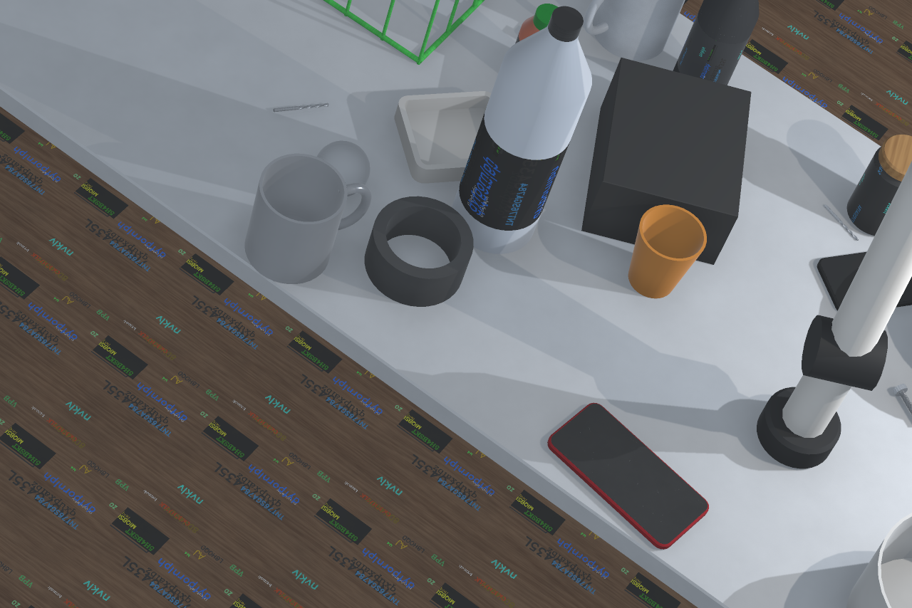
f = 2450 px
deeper of pixel (822, 116) and the bottle at (524, 134): pixel (822, 116)
measured depth of the box at (667, 153): 2.50 m
the tray at (439, 132) depth (from camera): 2.56 m
pixel (891, 310) camera distance: 2.25 m
